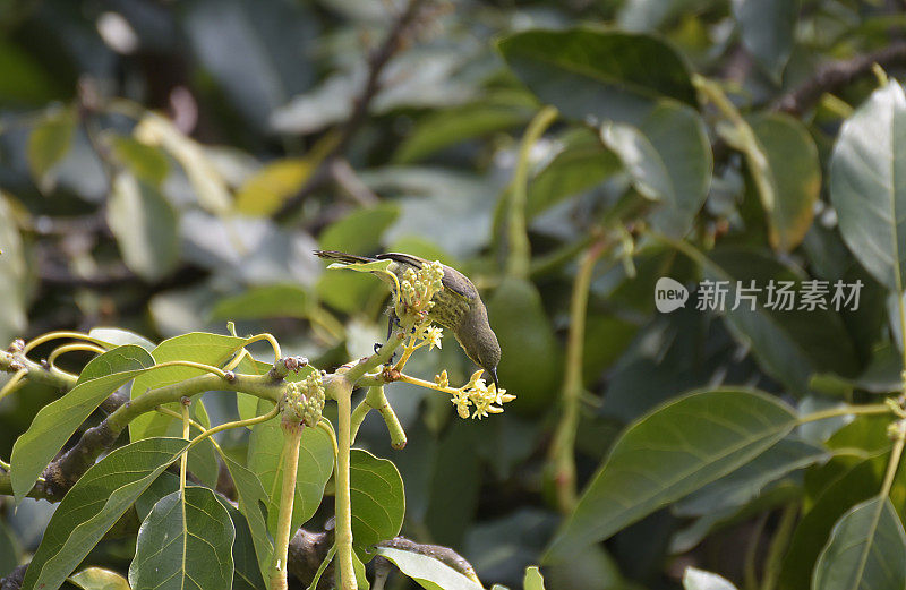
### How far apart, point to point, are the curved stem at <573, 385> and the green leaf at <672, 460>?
18.9cm.

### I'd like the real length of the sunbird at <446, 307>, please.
9.1cm.

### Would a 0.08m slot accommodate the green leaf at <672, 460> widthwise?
Yes.

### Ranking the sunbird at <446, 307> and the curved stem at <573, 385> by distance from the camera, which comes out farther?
The curved stem.

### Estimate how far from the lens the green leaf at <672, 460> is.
78.2cm.

